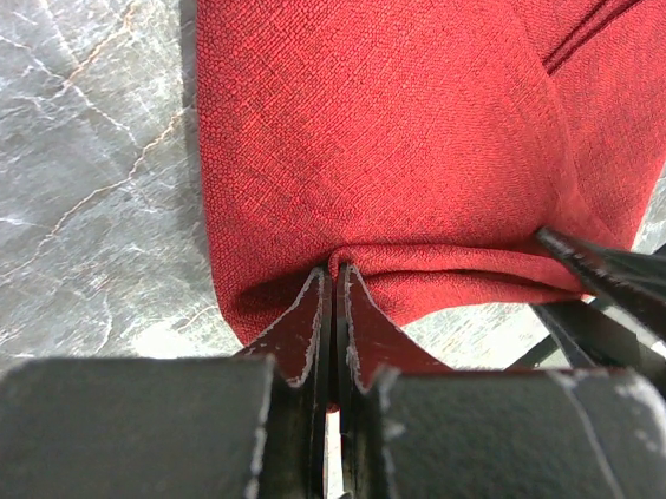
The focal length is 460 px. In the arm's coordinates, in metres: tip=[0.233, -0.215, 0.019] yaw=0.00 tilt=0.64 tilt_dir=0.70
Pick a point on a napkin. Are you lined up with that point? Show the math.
Napkin: pixel (369, 110)
Going straight down, the gripper lands at: (323, 263)
Offset right in the picture ≈ 0.018 m
Offset up in the picture ≈ 0.049 m
Picture right, in the arm's axes = (cos(yaw), sin(yaw)) = (cos(0.00), sin(0.00)) = (1.000, 0.000)
Picture up, in the arm's axes = (-sin(yaw), cos(yaw)) = (0.000, 1.000)
Move = offset right × picture right + offset up × picture up = 0.018 × (1.000, 0.000) + 0.049 × (0.000, 1.000) = (0.018, 0.049) m
New position = tip + move = (0.233, -0.215) + (0.018, 0.049) = (0.251, -0.166) m
Distance to move = √(0.018² + 0.049²) = 0.052 m
Lined up (within 0.02 m)? 0.052 ≥ 0.02, so no
